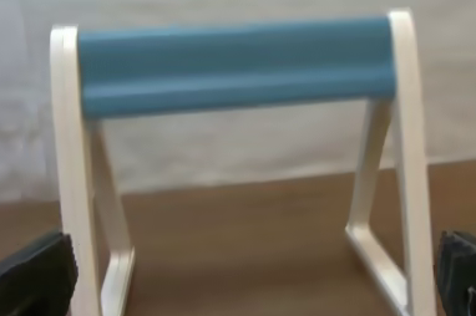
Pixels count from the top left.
How much further along its pointing direction must the tool tip go to reach the level of the pipette stand at (232, 67)?

9.6 inches

is the gripper right of the pipette stand at (232, 67)

yes

